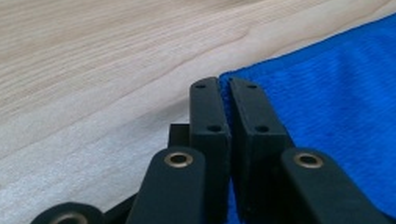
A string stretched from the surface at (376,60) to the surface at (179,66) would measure 10.0 centimeters.
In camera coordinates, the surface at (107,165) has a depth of 11.6 centimeters.
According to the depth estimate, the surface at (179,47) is 15.0 centimeters from the camera.
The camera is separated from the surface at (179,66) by 14.5 centimeters.
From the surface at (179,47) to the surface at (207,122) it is 7.7 centimeters.
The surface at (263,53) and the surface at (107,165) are 8.9 centimeters apart.
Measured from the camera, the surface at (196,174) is 6.6 centimeters away.
